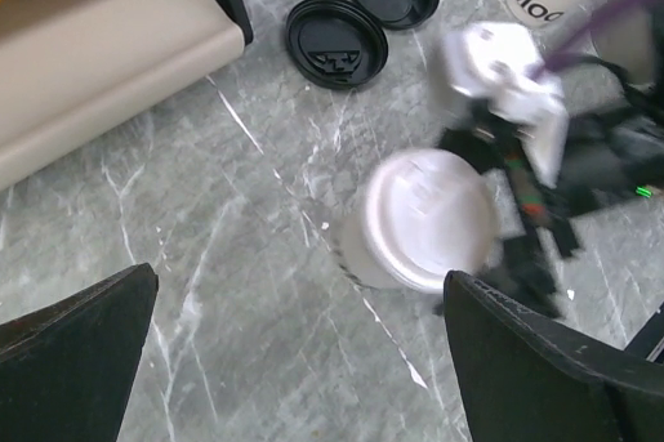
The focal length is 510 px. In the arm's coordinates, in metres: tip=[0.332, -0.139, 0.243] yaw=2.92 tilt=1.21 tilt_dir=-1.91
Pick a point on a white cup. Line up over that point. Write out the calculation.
White cup: at (423, 222)
Where the gripper would land: (215, 337)
Offset right in the image: about 0.101 m
Offset up in the image: about 0.059 m
Image right, in the arm's axes = (cos(yaw), sin(yaw)) = (cos(2.92), sin(2.92)) = (-0.976, 0.220)
Image up, in the arm's axes = (-sin(yaw), cos(yaw)) = (-0.220, -0.976)
Move = offset right * image right + offset up * image up = 0.101 * (-0.976, 0.220) + 0.059 * (-0.220, -0.976) = (-0.112, -0.035) m
New position = tip + move = (0.332, -0.139) + (-0.112, -0.035) = (0.220, -0.174) m
Length of the move = sqrt((-0.112)^2 + (-0.035)^2) = 0.117 m
Already lined up (within 0.02 m)? 0.117 >= 0.02, so no
